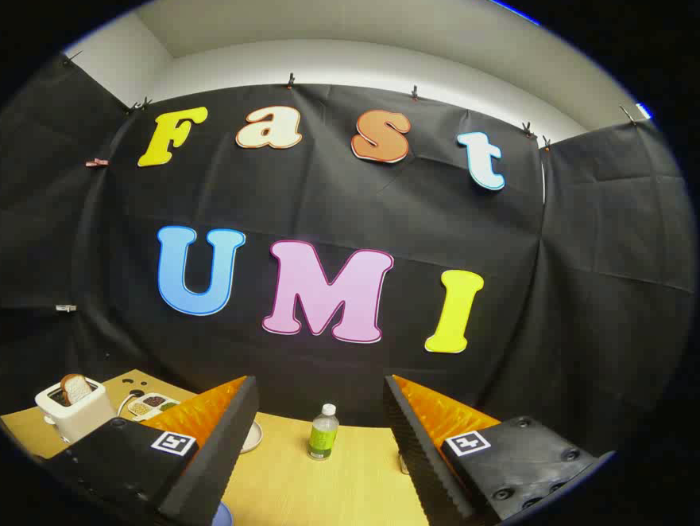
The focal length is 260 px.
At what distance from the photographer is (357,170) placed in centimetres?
77.1

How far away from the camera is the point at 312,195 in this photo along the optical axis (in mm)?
760

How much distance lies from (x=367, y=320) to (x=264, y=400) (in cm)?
47.1

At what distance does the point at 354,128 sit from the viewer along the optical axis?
0.78m

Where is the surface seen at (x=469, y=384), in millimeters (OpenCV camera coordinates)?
(442, 489, 771)

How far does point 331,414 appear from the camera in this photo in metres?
0.48

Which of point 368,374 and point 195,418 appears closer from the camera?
point 195,418

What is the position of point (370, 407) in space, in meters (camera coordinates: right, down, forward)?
(0.080, 0.545, 0.737)

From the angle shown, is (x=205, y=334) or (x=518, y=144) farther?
(x=518, y=144)

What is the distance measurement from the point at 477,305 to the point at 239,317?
0.76m

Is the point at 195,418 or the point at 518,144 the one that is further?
the point at 518,144

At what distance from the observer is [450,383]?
0.76 m

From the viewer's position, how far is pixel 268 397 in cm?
72.2

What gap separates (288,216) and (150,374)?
90.5 centimetres

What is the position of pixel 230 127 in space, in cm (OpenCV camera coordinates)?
(-42.1, -57.8, 75.8)

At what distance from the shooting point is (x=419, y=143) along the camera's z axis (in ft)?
2.58

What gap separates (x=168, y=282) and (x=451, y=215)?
3.191ft

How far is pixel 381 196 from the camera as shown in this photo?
2.529 feet

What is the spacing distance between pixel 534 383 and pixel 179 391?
134.4 cm

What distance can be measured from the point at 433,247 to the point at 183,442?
79.5cm

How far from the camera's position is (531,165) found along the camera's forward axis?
2.650ft
